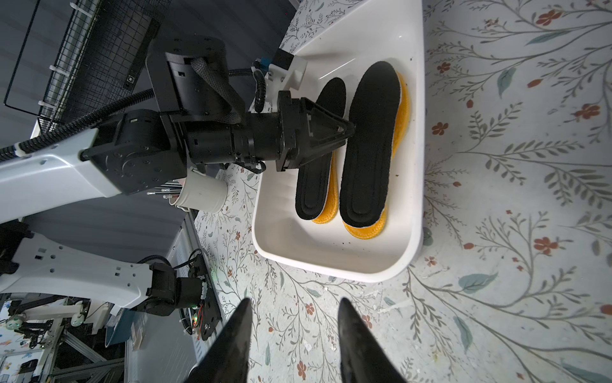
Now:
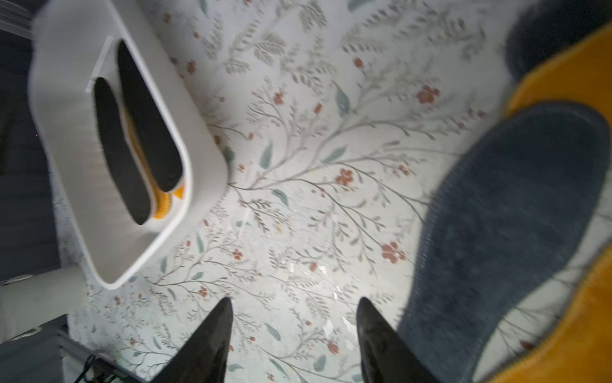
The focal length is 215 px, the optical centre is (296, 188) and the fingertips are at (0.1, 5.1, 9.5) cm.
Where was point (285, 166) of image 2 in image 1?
[495, 313]
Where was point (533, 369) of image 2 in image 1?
out of view
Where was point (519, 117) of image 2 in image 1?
out of view
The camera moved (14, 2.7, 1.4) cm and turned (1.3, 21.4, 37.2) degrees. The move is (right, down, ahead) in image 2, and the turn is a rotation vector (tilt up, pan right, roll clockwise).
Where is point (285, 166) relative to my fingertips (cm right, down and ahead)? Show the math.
In image 1: (495, 313)
Lens distortion: small
With the camera's turn undone = (495, 313) rotated by (-1.3, -21.4, -37.2) degrees = (409, 198)
Parallax in x = 409 - 285 = 124 px
Pixels from centre = 409 - 296 = 113 px
Depth = (focal length * move right - pixels from centre * move ahead) / parallax = (215 * 14 - 113 * 1.4) / 124 = (3010 - 158.2) / 124 = 2851.8 / 124 = 23.0 cm
Right of the camera: about -1.2 cm
Down from the camera: about -2.1 cm
Offset = (right, down, depth) - fingertips = (-1.2, -2.1, 23.0) - (0.1, 5.1, 9.5) = (-1.3, -7.2, 13.5) cm
Between the fingers? no
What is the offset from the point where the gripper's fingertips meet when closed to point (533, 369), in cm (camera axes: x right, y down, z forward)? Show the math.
In image 1: out of view, so can't triangulate
Depth: about 15.2 cm
Right of the camera: about 16.8 cm
Down from the camera: about 12.0 cm
Offset = (right, down, depth) - fingertips = (16.8, 12.0, 15.2) - (0.1, 5.1, 9.5) = (16.7, 6.9, 5.7) cm
Between the fingers? no
